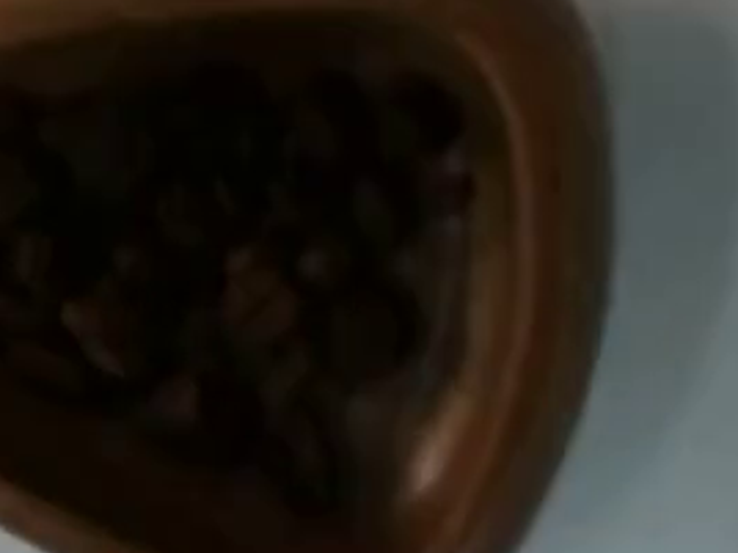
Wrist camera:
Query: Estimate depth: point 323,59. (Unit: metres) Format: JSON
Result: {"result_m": 0.176}
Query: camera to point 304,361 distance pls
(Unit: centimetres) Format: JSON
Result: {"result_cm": 17.9}
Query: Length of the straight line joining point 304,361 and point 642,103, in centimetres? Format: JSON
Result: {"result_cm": 4.5}
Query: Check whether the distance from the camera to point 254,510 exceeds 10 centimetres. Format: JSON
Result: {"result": true}
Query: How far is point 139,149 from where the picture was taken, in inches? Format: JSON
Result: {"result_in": 7.0}
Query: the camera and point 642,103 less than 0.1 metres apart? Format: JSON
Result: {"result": false}
